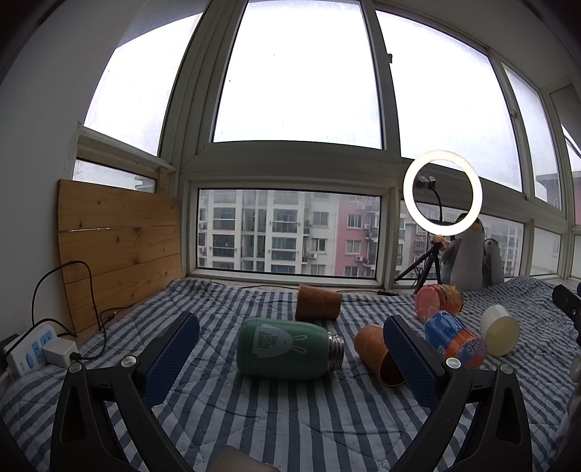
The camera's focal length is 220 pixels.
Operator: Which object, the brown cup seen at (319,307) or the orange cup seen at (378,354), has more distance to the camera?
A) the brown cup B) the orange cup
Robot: A)
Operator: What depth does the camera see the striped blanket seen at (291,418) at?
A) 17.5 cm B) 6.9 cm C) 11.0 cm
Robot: A)
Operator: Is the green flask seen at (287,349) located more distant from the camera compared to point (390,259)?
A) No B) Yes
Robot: A)
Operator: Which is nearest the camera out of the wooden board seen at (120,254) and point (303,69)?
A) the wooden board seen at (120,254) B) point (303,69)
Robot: A)
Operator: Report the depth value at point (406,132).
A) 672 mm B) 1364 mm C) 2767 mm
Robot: A)
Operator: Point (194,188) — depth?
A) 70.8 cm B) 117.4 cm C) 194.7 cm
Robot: A)
